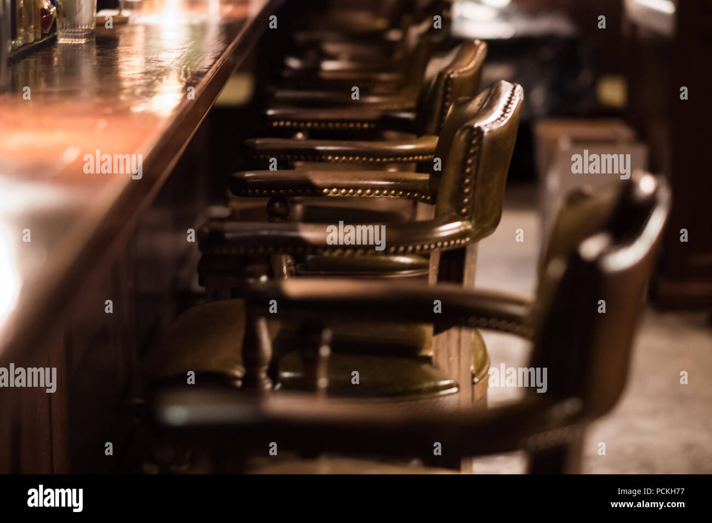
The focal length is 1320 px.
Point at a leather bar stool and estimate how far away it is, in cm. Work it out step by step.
Position in the image: (552, 322)
Opposite edges: (168, 440), (645, 286)
Apparent size = √((645 − 168)² + (440 − 286)²) = 501 px
True size ≈ 57.4 cm
Depth = focal length × true size / apparent size = 1320 × 57.4 / 501 = 151.2 cm
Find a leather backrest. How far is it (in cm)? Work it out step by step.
Position in the image: (597, 283)
Opposite edges: (569, 395), (636, 174)
Apparent size = √((636 − 569)² + (395 − 174)²) = 231 px
True size ≈ 26.7 cm
Depth = focal length × true size / apparent size = 1320 × 26.7 / 231 = 152.6 cm
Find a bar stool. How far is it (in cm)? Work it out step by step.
Position in the image: (369, 343)
Opposite edges: (153, 377), (512, 149)
Apparent size = √((512 − 153)² + (377 − 149)²) = 425 px
True size ≈ 65.8 cm
Depth = focal length × true size / apparent size = 1320 × 65.8 / 425 = 204.4 cm
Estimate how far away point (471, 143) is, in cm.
203.2
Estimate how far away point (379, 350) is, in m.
2.06
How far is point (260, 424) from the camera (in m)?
1.47
